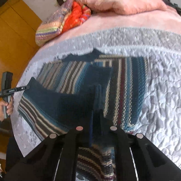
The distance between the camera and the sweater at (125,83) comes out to 170 mm.
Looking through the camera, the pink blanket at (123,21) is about 332 mm away.
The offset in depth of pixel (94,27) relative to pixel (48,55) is -98 mm.
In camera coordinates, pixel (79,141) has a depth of 68 mm.
